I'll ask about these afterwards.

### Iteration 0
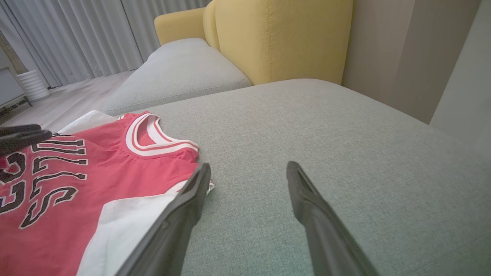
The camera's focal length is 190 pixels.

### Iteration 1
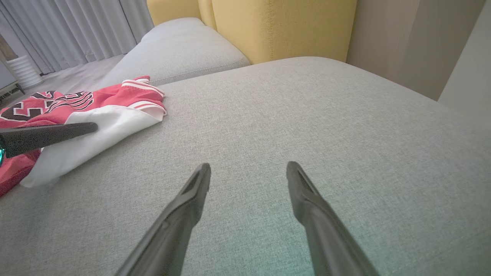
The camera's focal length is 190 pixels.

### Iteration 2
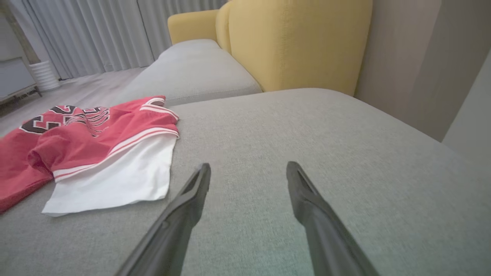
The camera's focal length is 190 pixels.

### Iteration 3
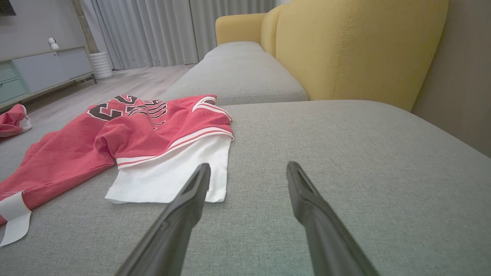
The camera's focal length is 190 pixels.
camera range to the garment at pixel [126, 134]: 10.4 inches
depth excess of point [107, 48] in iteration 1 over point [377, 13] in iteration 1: 100.9 inches
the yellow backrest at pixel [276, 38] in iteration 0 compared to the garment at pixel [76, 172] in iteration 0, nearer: The garment
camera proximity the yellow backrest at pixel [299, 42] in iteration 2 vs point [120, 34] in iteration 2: The yellow backrest at pixel [299, 42] in iteration 2
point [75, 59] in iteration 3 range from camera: 92.0 inches
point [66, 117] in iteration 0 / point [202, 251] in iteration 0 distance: 90.0 inches
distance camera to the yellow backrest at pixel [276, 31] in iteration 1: 21.8 inches
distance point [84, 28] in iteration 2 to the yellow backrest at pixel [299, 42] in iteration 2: 156.2 inches
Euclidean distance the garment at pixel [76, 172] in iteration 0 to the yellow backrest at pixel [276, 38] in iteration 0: 23.3 inches
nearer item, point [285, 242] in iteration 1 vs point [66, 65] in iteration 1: Point [285, 242] in iteration 1
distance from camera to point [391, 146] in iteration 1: 7.9 inches
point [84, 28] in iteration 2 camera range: 113.6 inches
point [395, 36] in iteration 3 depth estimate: 19.2 inches
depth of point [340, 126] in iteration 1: 9.0 inches
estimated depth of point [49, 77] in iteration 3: 78.4 inches
